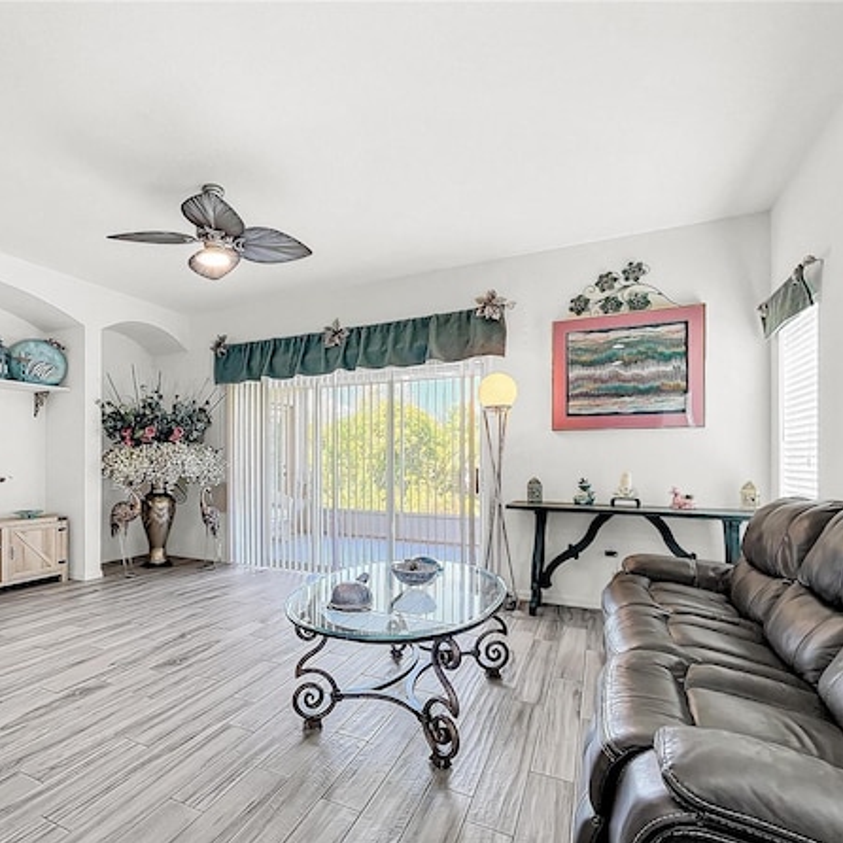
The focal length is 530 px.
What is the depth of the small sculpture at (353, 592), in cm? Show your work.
Edges: (330, 594), (372, 594)
True size ≈ 18.7 cm
Size in the image = 372 - 330 = 42 px
Depth = focal length · true size / size in the image = 530 · 18.7 / 42 = 236.0 cm
